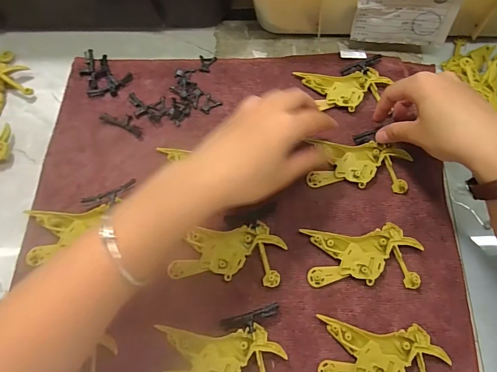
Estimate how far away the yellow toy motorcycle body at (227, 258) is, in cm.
32.0
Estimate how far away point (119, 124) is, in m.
0.368
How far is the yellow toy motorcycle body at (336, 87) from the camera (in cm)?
38.6
